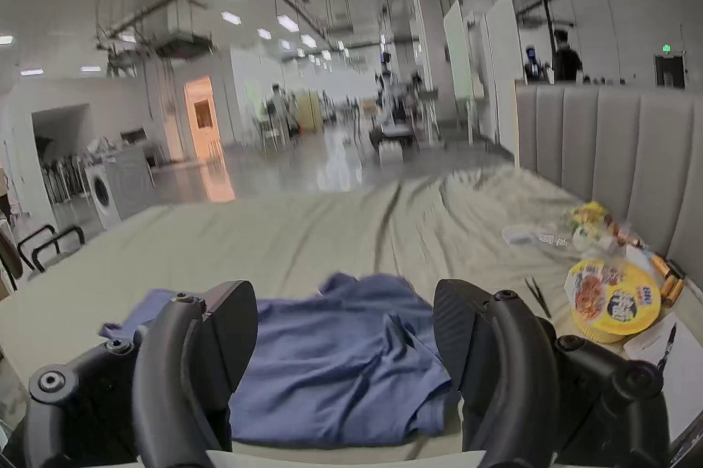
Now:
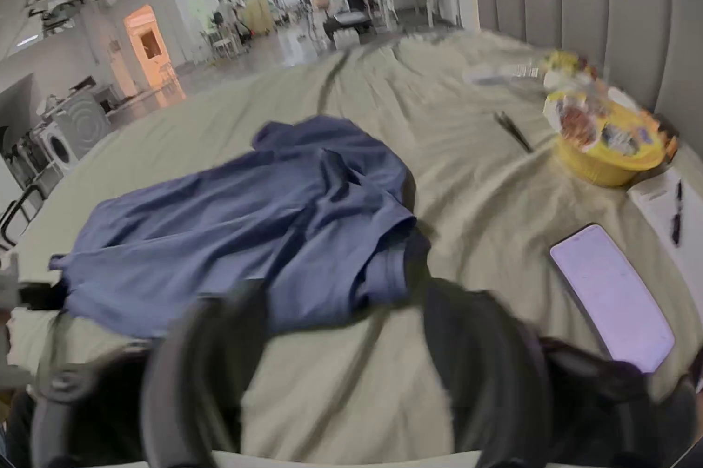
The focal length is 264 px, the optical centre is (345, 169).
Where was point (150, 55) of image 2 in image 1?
[201, 125]
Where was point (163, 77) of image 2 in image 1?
[211, 152]
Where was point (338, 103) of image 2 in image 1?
[393, 253]
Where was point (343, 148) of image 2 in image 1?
[400, 310]
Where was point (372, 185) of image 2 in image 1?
[423, 348]
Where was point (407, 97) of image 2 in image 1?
[453, 256]
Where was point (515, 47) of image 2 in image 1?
[550, 195]
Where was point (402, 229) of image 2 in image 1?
[444, 387]
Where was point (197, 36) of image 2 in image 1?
[249, 120]
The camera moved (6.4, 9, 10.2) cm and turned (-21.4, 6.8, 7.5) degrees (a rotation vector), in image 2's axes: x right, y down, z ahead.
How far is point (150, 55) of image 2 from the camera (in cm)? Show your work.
In image 1: (201, 125)
Lens distortion: too large to triangulate
Depth by eye ~ 541.7 cm
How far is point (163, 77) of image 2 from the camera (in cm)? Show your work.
In image 1: (211, 152)
Lens distortion: too large to triangulate
Depth by eye ~ 576.1 cm
